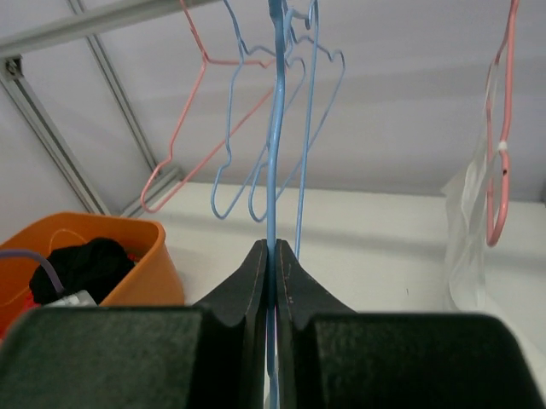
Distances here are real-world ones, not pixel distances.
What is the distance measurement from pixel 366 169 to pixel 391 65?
0.832ft

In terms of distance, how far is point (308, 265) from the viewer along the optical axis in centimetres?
67.4

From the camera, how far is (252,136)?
0.911 meters

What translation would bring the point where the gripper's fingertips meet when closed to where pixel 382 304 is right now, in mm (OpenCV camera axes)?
(186, 145, 413)

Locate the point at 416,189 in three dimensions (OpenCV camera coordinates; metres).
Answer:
(0.347, -0.047, 0.805)

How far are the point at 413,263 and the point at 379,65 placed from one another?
15.83 inches

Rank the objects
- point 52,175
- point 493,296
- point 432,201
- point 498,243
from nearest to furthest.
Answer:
1. point 493,296
2. point 498,243
3. point 432,201
4. point 52,175

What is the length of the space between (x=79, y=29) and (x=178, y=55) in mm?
358

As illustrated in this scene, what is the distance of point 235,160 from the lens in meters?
0.990

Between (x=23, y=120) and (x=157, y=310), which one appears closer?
(x=157, y=310)

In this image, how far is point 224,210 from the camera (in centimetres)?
90.1

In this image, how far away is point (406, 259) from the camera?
63.1 cm

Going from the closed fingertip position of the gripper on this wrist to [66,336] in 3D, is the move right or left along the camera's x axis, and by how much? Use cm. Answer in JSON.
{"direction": "left", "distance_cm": 1.9}

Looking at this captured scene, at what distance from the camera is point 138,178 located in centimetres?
110.6

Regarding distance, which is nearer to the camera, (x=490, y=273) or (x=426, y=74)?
(x=490, y=273)

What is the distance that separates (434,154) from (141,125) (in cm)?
86.7

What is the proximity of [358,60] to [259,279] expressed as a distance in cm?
69.4

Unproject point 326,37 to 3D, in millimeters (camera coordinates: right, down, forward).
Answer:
(108, -354, 681)

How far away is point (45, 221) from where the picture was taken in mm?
725

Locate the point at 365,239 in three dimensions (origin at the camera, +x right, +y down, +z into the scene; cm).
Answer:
(19.2, 6.5, 69.8)

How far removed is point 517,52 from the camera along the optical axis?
571 mm

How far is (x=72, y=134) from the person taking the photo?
900mm

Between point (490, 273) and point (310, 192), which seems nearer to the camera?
point (490, 273)

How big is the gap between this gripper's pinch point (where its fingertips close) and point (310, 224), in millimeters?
636

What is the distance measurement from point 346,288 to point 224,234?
33.9cm

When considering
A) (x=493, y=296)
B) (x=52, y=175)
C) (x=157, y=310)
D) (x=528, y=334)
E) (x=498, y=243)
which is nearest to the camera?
(x=157, y=310)

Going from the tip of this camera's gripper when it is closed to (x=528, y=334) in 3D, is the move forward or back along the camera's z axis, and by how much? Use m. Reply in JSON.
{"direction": "forward", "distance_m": 0.321}
